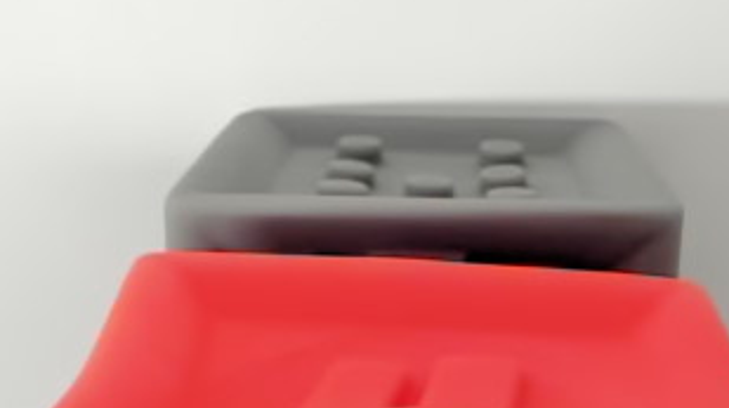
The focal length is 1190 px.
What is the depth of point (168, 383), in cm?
8.7
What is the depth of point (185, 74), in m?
0.169
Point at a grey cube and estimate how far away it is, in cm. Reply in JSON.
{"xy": [574, 208], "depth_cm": 12.3}
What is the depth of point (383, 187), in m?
0.143
